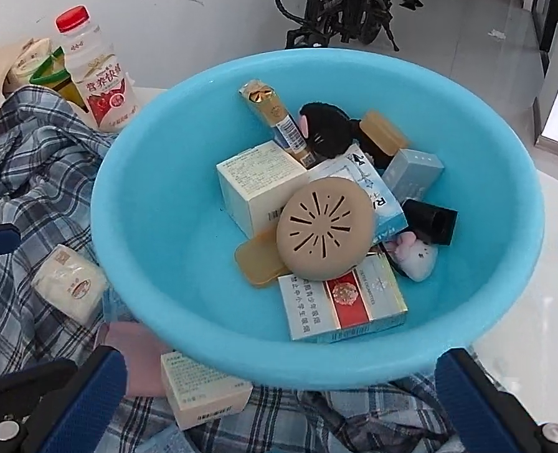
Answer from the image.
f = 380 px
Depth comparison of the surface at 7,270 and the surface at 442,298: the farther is the surface at 7,270.
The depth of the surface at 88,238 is 37.5 cm.
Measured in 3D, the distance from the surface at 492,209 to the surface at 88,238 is 38.1 cm.
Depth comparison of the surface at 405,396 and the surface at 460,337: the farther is the surface at 405,396.
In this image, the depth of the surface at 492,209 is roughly 24.2 cm.
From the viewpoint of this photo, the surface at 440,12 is 214.7 cm away.
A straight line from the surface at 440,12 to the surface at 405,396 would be 268.9 cm long.
